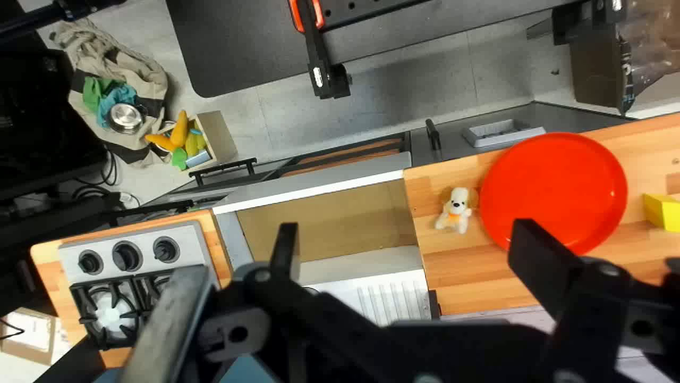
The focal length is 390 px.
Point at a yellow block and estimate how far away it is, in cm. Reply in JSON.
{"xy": [661, 212], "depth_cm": 50.8}
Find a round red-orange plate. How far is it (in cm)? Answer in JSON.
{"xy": [555, 186], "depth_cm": 54.7}
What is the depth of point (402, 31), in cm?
61.7
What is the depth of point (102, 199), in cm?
139.7
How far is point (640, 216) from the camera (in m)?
0.540
